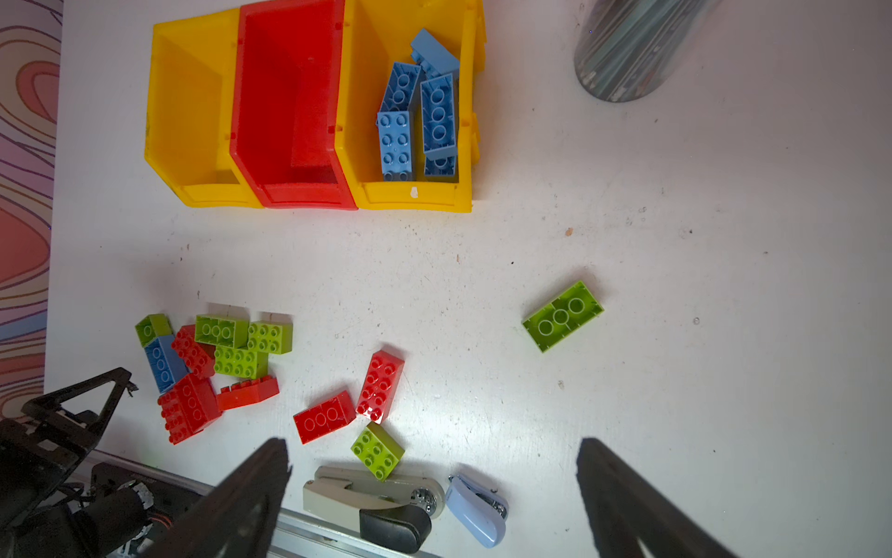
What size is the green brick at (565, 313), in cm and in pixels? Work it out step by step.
Real size ≈ 6.4 cm
Edges: (532, 337), (592, 295)
Apparent size = √((592 - 532)² + (337 - 295)²) = 73 px
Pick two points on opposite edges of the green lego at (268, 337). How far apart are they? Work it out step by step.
Real size ≈ 5.2 cm
Edges: (248, 336), (291, 339)
Apparent size = √((291 - 248)² + (339 - 336)²) = 43 px
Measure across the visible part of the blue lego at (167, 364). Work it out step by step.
Real size ≈ 6.3 cm
Edges: (156, 337), (175, 384)
Apparent size = √((175 - 156)² + (384 - 337)²) = 51 px
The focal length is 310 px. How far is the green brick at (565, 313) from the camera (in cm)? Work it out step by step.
Depth = focal length · real size / apparent size = 310 · 6.4 / 73 = 27.2 cm
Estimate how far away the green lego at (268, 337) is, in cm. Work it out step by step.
Depth = focal length · real size / apparent size = 310 · 5.2 / 43 = 37.5 cm
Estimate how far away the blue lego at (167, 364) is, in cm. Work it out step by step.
Depth = focal length · real size / apparent size = 310 · 6.3 / 51 = 38.3 cm
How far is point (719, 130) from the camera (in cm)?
26.9
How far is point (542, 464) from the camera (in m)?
0.30
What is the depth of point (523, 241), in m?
0.31
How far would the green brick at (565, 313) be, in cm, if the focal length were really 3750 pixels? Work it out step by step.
Depth = focal length · real size / apparent size = 3750 · 6.4 / 73 = 328.8 cm
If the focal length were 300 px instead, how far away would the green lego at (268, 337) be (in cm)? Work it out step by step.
Depth = focal length · real size / apparent size = 300 · 5.2 / 43 = 36.3 cm
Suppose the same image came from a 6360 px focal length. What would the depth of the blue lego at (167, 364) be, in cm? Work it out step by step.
Depth = focal length · real size / apparent size = 6360 · 6.3 / 51 = 785.6 cm
